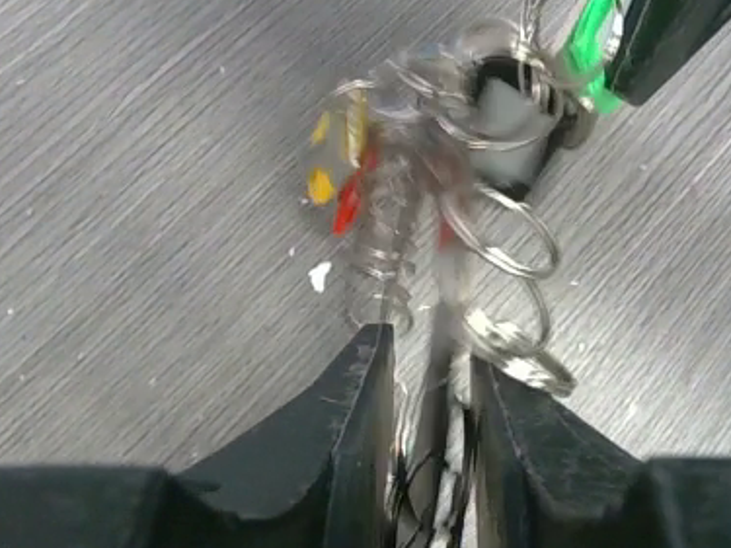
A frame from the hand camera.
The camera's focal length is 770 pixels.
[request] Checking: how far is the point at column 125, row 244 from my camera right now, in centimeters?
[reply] 25.9 centimeters from the camera.
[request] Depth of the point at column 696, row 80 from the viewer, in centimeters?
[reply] 30.0 centimeters from the camera.
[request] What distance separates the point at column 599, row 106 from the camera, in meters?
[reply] 0.137 meters, roughly.
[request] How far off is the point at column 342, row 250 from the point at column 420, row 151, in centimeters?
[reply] About 13.6 centimeters.
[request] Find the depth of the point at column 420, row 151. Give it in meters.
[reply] It's 0.132 meters away.
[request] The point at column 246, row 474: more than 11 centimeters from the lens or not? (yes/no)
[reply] No.
